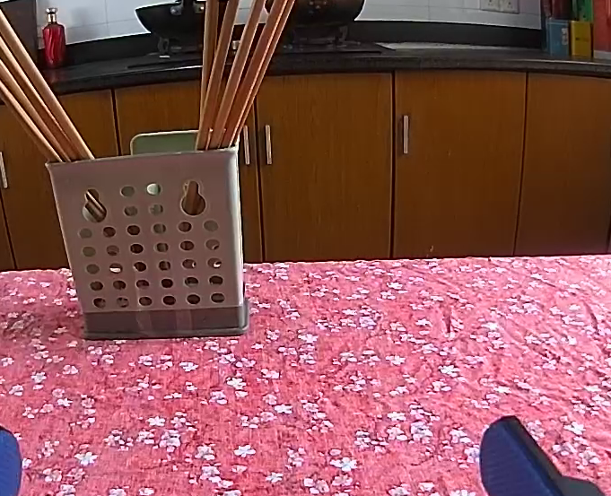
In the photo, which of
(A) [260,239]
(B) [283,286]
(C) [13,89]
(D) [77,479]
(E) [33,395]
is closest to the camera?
(D) [77,479]

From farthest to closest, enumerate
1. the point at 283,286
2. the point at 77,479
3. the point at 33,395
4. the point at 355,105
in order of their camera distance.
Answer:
the point at 355,105, the point at 283,286, the point at 33,395, the point at 77,479

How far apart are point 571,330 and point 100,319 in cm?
36.8

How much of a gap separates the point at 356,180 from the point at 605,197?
85.4 cm

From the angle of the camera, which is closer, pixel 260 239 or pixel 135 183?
pixel 135 183

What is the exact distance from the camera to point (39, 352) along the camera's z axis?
0.380 metres

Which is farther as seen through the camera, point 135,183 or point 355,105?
point 355,105

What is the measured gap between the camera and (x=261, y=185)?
59.42 inches

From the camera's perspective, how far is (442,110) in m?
1.480

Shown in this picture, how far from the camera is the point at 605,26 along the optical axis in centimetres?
162.7

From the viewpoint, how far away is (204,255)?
382 mm

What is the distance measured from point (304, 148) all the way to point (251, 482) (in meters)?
1.273

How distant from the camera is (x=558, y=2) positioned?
5.911 ft

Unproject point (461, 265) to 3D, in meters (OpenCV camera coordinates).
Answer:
(0.152, 0.016, 0.524)

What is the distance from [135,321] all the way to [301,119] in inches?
44.47

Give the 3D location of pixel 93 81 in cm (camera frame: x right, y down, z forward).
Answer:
(-55.0, -44.6, 134.2)

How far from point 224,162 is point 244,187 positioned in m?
1.165

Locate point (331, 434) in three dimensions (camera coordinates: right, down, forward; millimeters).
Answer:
(16, 106, 305)

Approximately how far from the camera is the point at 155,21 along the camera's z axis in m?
1.507

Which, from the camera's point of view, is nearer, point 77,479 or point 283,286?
point 77,479

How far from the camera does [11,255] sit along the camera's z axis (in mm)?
1491

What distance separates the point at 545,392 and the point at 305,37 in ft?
4.852

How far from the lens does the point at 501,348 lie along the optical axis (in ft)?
1.266
